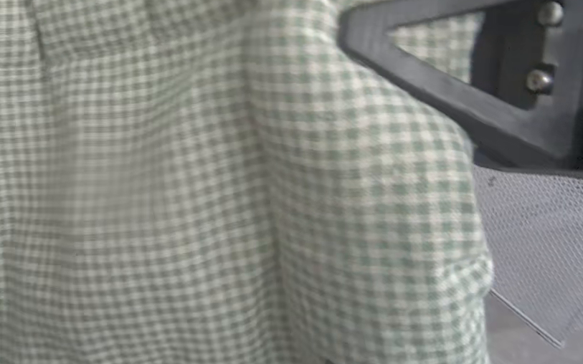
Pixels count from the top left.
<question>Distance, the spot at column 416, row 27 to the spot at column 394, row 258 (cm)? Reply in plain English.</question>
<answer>7.4cm</answer>
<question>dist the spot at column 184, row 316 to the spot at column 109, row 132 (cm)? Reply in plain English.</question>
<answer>roughly 7.7cm</answer>
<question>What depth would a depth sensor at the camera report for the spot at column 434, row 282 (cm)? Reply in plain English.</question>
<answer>It's about 17.3cm away.</answer>
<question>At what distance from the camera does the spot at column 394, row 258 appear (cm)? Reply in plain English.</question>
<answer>17.2cm.</answer>
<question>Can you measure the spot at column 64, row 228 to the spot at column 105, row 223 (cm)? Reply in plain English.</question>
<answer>Just about 2.2cm.</answer>
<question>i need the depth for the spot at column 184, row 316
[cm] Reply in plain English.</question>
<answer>That's 19.8cm.</answer>
